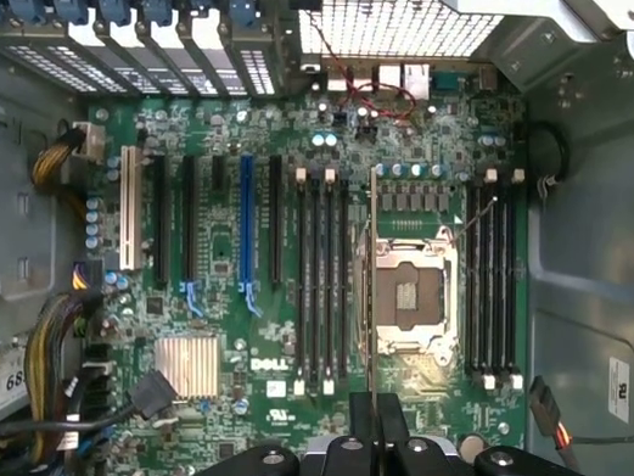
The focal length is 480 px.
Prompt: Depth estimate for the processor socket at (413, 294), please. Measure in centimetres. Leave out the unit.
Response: 35.1

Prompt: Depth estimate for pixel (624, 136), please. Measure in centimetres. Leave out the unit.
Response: 23.2

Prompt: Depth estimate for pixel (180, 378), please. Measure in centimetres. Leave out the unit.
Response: 34.8

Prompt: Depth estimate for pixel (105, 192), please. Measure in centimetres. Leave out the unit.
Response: 35.0

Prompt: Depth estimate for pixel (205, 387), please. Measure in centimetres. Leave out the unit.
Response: 34.9

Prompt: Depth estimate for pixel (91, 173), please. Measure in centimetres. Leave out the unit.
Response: 35.0

